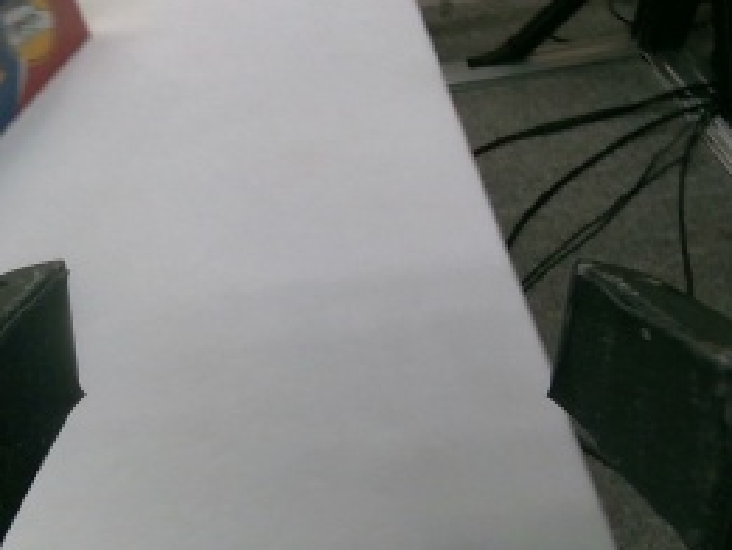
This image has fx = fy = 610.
Calculate the distance from the point at (197, 248) to the point at (141, 402).
1. 0.024 metres
2. 0.055 metres
3. 0.015 metres
4. 0.036 metres
2

Distance of the point at (719, 526) from the lens?
1. 0.037 metres
2. 0.072 metres
2

What's the depth to the point at (304, 133)?
1. 0.221 metres
2. 0.331 metres
1

Distance of the point at (537, 74) relative to the point at (408, 545)?
1. 0.835 metres
2. 1.354 metres
2

what is distance of the point at (141, 402) to the camera
1. 0.110 metres
2. 0.157 metres
2

